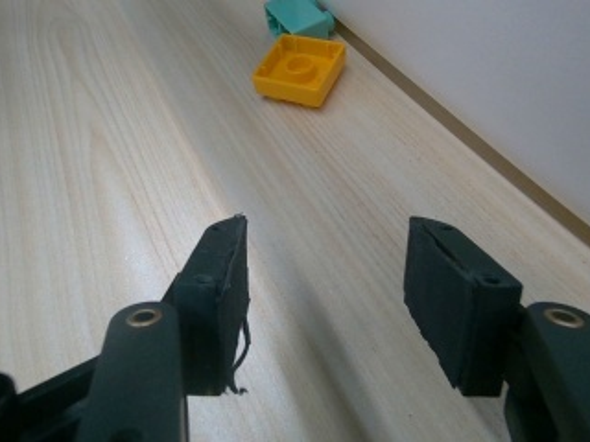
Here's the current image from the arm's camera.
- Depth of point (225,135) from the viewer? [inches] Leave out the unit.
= 6.9
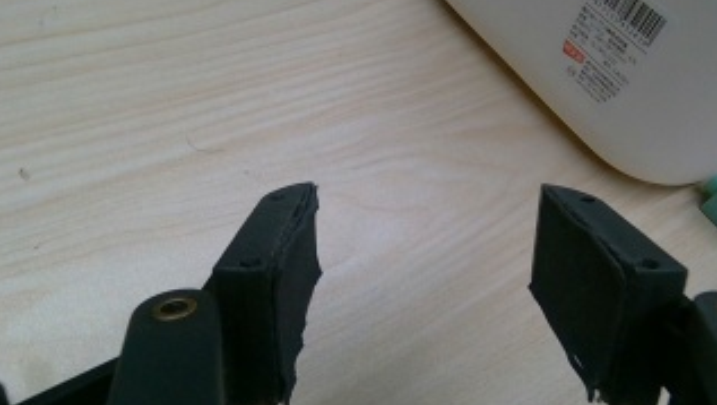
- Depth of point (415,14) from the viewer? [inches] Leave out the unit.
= 9.0
